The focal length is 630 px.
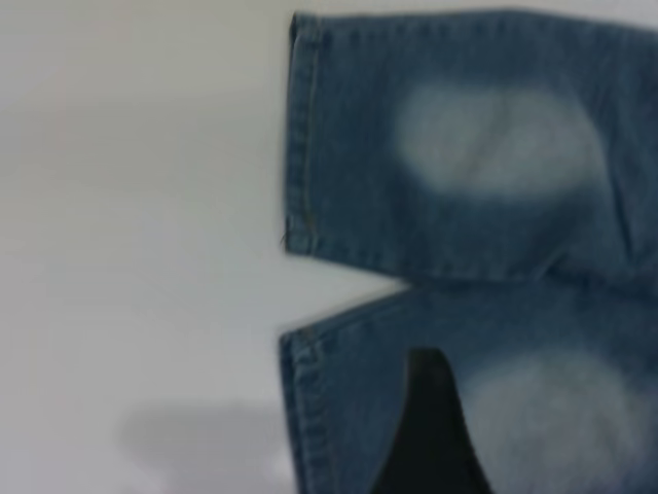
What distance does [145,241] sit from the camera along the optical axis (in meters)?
0.434

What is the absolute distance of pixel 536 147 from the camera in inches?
19.60

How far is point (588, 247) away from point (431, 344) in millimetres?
144

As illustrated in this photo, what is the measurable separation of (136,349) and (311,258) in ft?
0.432

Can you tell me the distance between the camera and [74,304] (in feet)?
1.359

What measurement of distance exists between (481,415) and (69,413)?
0.872ft

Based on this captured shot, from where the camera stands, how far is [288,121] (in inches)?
18.76

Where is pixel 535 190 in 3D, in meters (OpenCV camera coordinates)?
(0.152, -0.049, 0.484)

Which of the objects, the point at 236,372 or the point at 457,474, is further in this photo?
the point at 236,372

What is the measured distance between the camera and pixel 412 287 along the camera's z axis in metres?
0.451

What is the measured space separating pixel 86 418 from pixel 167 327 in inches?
2.85

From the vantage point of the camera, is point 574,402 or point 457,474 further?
point 574,402

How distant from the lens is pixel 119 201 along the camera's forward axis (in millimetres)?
439

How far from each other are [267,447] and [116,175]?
214mm

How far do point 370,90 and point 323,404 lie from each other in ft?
0.798

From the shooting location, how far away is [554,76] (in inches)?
20.57

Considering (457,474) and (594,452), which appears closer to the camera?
(457,474)

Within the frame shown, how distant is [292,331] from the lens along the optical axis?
1.399 ft

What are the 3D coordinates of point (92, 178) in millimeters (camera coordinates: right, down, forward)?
(-170, -54, 441)

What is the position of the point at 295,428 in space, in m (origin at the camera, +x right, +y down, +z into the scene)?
(-0.027, 0.113, 0.411)

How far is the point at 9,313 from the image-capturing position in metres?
0.406
